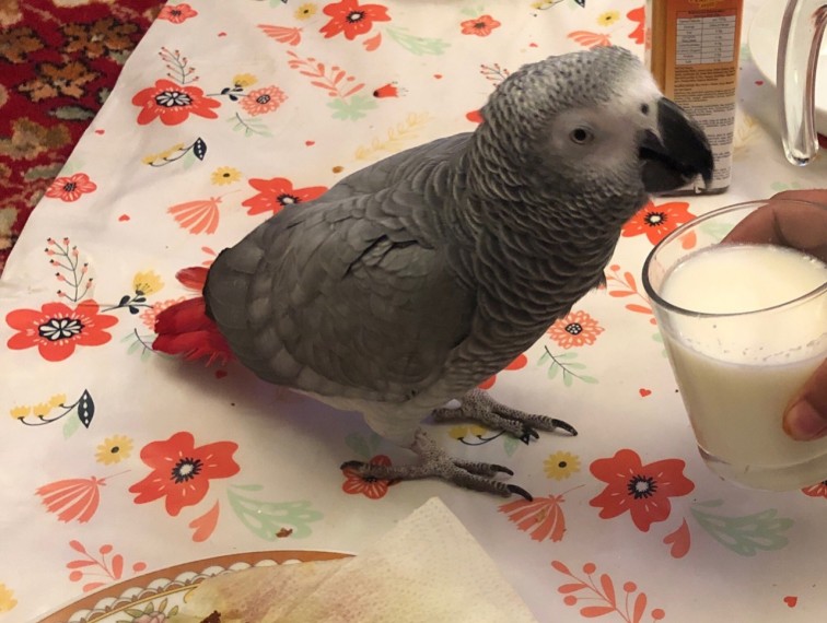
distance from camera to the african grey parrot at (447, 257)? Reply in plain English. Looking through the camera, the african grey parrot at (447, 257) is about 46.7 centimetres away.
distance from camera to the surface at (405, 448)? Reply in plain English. Looking through the camera, the surface at (405, 448) is about 54.6 centimetres away.
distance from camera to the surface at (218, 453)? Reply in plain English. Looking through the camera, the surface at (218, 453) is about 54.3 centimetres away.
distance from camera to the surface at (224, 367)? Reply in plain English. Looking through the camera, the surface at (224, 367) is about 57.6 centimetres away.
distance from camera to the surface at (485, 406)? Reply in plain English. Looking through the camera, the surface at (485, 406) is about 55.1 centimetres away.
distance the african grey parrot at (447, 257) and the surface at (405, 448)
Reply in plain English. The actual distance between the african grey parrot at (447, 257) and the surface at (405, 448) is close to 11.4 centimetres.
